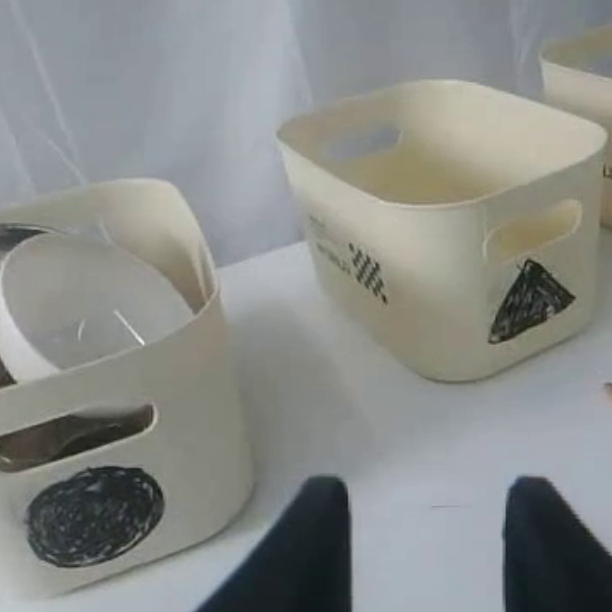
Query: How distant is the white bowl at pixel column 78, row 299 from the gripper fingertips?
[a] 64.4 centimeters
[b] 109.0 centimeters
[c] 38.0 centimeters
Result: c
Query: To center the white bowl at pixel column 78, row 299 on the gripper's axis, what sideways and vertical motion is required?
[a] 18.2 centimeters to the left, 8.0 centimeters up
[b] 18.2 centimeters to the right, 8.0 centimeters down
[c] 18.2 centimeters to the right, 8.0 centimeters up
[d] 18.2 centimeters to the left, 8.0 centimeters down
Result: d
